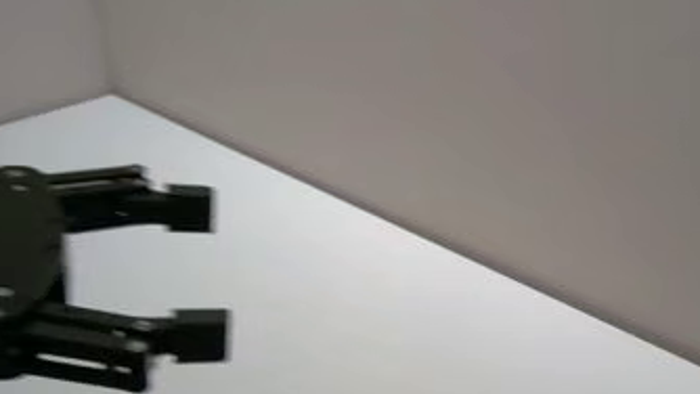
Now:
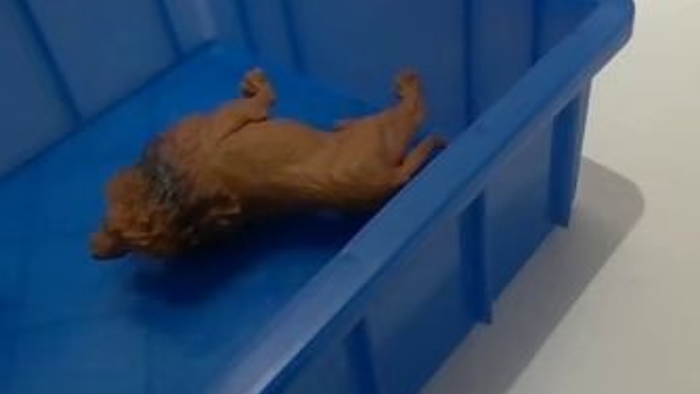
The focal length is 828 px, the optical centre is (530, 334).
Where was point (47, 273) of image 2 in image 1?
out of view
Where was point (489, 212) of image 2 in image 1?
out of view
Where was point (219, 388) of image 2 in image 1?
out of view
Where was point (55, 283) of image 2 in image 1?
out of view
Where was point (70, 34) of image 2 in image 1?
out of view
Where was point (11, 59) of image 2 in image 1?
out of view
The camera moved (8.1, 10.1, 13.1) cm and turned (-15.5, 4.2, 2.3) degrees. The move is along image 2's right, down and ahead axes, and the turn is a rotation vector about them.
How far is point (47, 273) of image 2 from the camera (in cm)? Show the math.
Match in image 1: out of view, so can't triangulate
Estimated depth ≈ 23.8 cm
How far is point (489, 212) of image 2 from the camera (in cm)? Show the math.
Match in image 1: out of view, so can't triangulate
Estimated depth ≈ 20.5 cm
